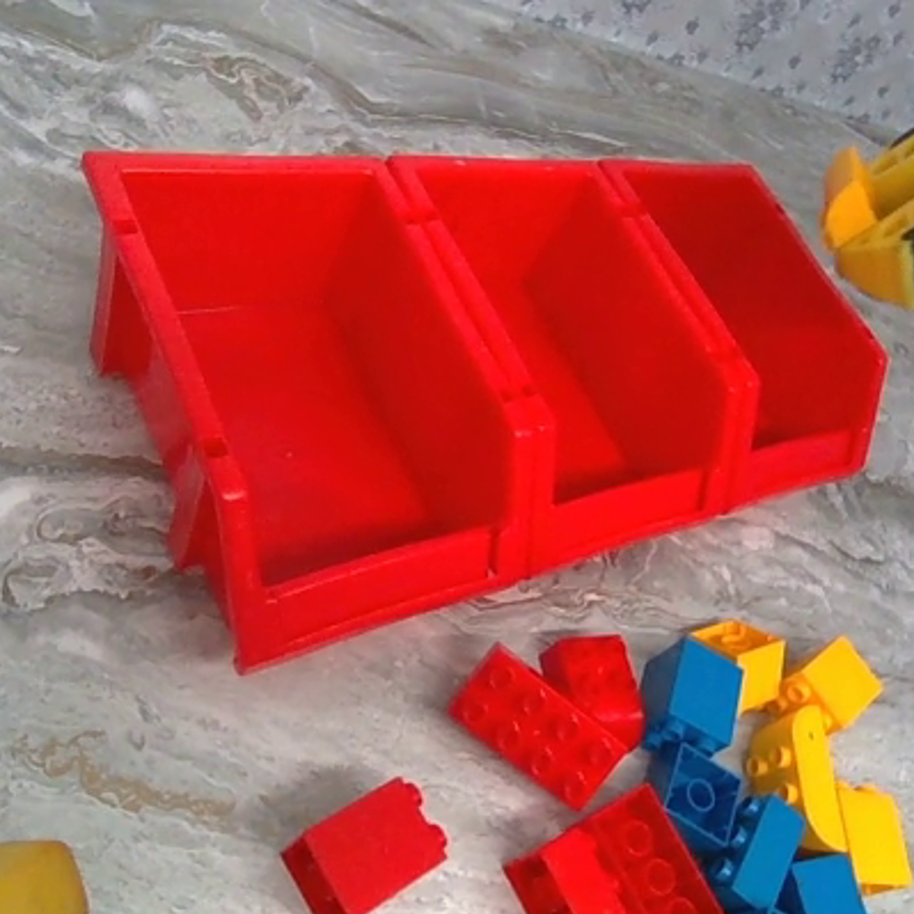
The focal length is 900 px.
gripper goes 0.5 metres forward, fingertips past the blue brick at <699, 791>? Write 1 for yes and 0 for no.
1
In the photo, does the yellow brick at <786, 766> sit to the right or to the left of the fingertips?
right
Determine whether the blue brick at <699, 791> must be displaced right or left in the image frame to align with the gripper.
left
